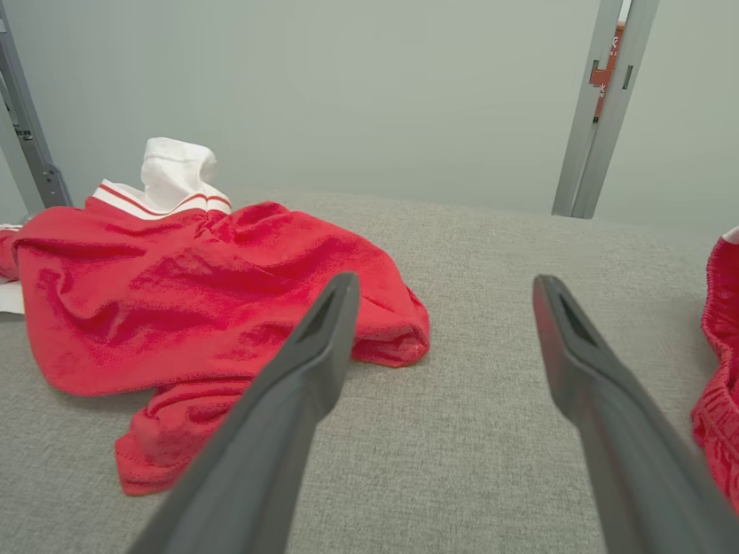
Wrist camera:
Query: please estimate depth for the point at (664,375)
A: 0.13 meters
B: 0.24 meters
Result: B: 0.24 meters
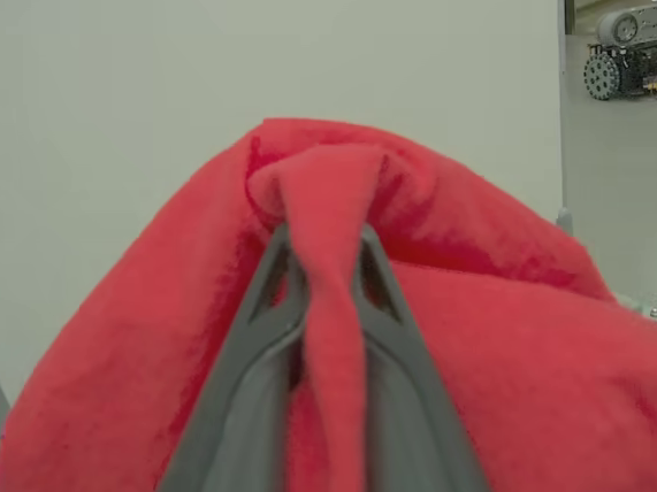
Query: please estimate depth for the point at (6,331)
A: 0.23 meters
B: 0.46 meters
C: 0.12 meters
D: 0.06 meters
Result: B: 0.46 meters
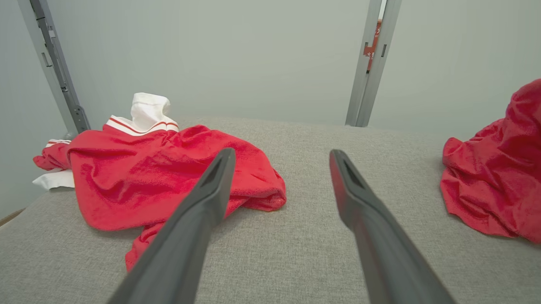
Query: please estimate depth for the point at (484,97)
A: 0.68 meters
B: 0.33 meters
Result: A: 0.68 meters
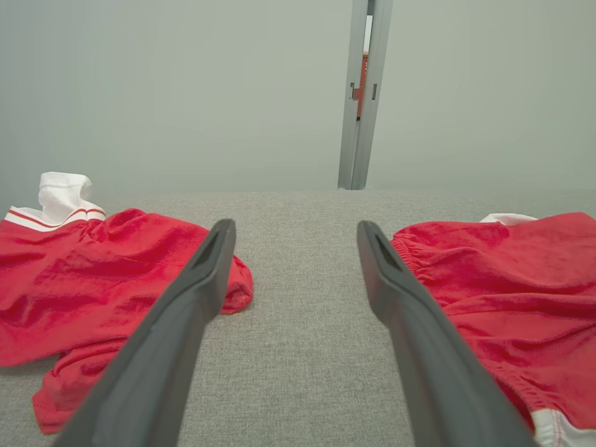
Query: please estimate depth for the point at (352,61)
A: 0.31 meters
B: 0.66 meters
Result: B: 0.66 meters
